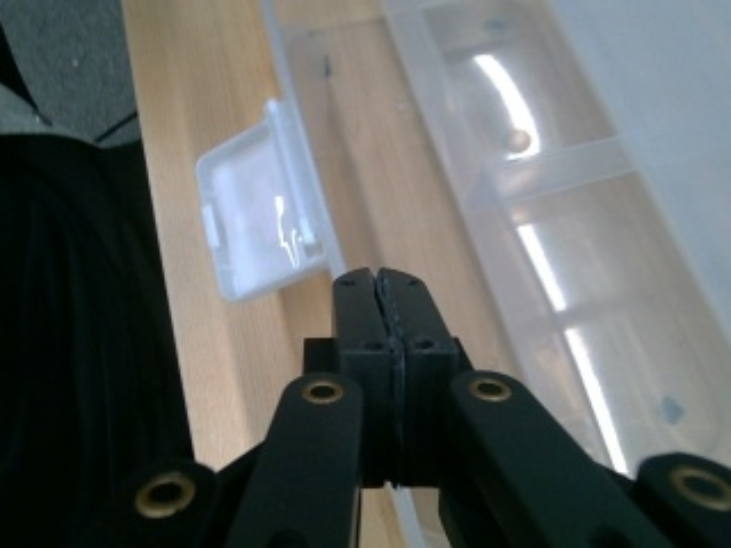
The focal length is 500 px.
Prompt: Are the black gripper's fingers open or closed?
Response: closed

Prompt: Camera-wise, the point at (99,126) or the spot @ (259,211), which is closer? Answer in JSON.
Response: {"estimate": "spot @ (259,211)"}

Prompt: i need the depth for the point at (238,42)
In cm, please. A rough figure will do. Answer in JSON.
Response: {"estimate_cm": 32}

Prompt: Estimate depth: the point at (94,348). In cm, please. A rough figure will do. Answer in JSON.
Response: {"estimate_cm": 25}

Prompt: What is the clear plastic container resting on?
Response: The clear plastic container is resting on a light wooden surface.

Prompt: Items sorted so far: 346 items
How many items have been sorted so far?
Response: So far, 346 items have been sorted.

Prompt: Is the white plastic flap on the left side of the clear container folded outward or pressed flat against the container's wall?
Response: folded outward

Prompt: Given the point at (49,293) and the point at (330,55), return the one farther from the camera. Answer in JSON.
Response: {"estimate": "point at (330,55)"}

